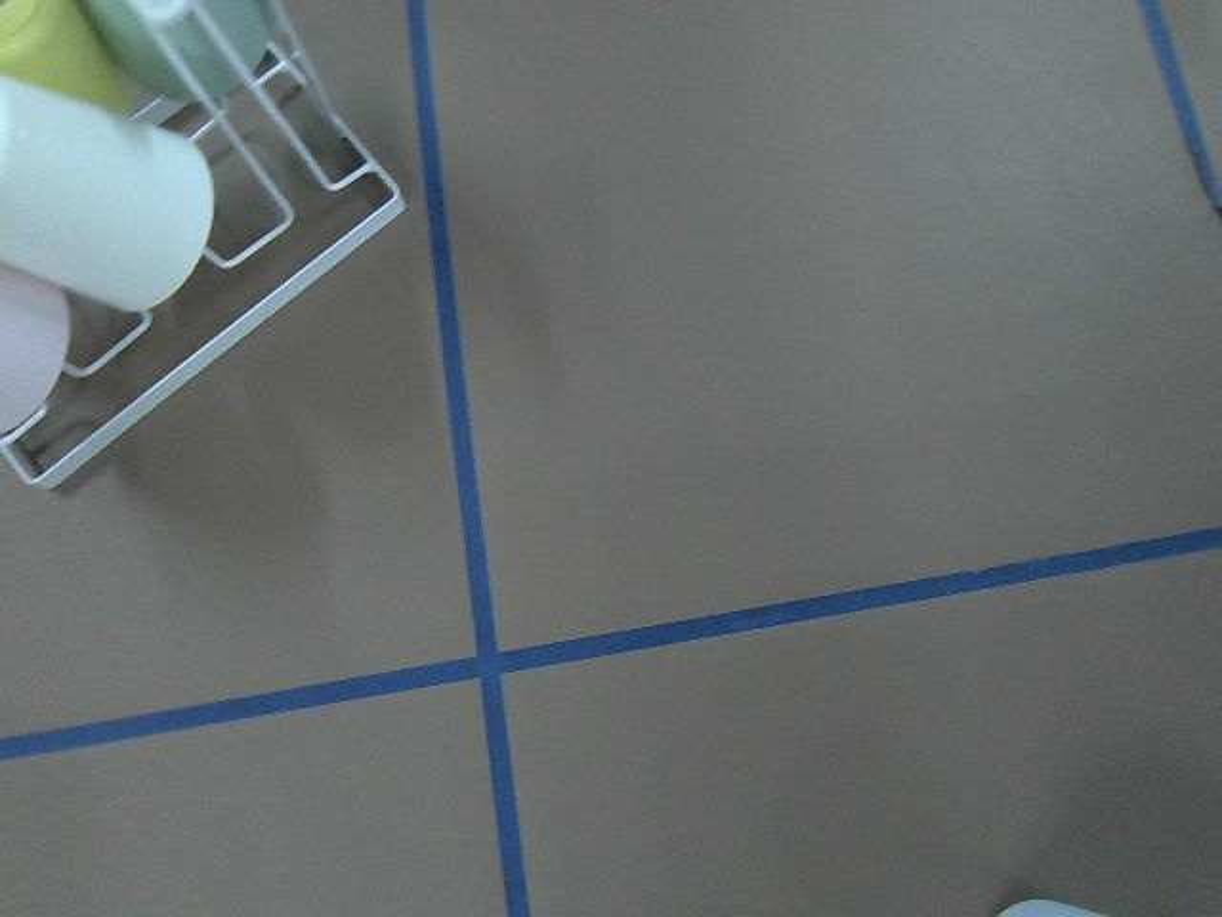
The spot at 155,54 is 12.0 centimetres above the table.
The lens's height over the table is 42.7 centimetres.
